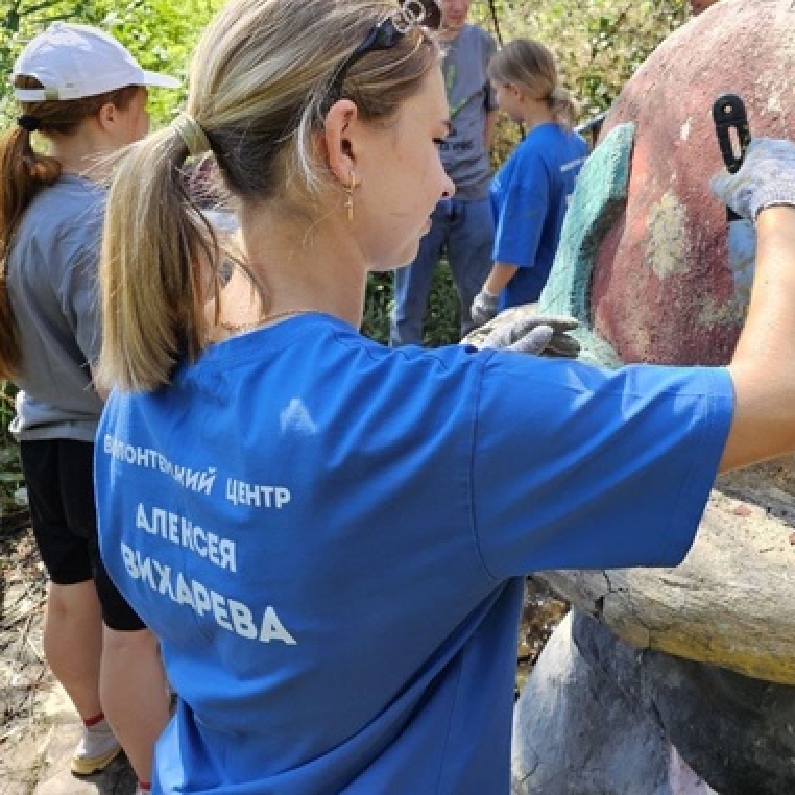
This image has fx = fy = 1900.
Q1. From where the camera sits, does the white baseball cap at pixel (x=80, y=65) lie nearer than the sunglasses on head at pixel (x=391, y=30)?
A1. No

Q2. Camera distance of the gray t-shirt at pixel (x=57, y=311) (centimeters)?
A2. 290.2 cm or so.

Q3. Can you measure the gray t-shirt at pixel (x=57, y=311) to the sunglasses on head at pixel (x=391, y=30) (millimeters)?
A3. My estimate is 1227 mm.

